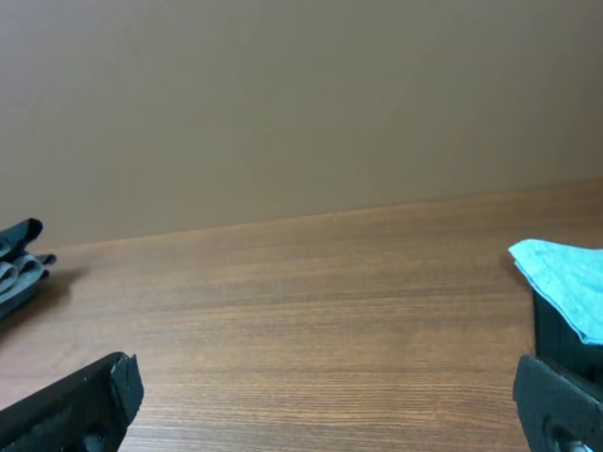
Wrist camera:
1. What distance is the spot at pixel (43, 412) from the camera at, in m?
~0.067 meters
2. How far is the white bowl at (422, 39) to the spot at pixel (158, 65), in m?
I don't see a white bowl.
